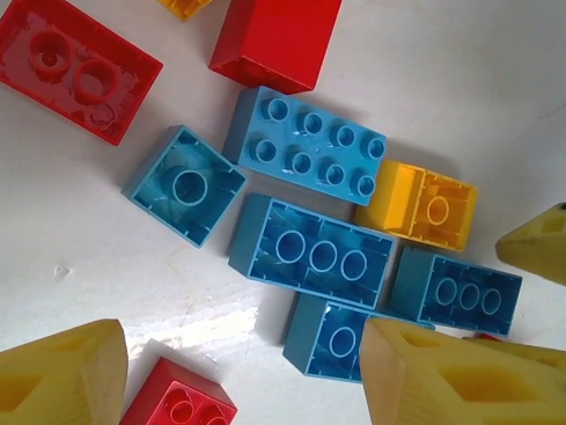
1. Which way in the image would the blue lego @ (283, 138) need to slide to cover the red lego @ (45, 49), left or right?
left
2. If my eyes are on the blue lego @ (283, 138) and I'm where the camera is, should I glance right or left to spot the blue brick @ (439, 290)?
right
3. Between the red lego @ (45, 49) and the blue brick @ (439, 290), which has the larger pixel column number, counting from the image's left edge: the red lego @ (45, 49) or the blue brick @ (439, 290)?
the blue brick
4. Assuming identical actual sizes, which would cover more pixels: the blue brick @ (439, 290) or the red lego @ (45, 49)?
the red lego
